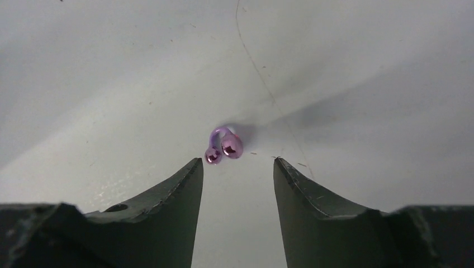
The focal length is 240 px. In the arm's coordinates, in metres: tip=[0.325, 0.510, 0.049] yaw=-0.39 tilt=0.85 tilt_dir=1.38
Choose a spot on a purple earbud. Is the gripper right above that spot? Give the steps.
Purple earbud: at (231, 142)
Where the gripper would land: (246, 156)
Offset right in the picture ≈ -0.009 m
Offset up in the picture ≈ 0.011 m
Picture right, in the arm's axes = (cos(yaw), sin(yaw)) = (cos(-0.39), sin(-0.39)) = (0.925, -0.380)
Picture up, in the arm's axes = (-sin(yaw), cos(yaw)) = (0.380, 0.925)
Move = offset right × picture right + offset up × picture up = -0.009 × (0.925, -0.380) + 0.011 × (0.380, 0.925) = (-0.004, 0.014) m
Goal = tip + move = (0.325, 0.510) + (-0.004, 0.014) = (0.321, 0.524) m
Distance to move = √((-0.004)² + 0.014²) = 0.015 m
Lined up (within 0.02 m)? 0.015 < 0.02, so yes
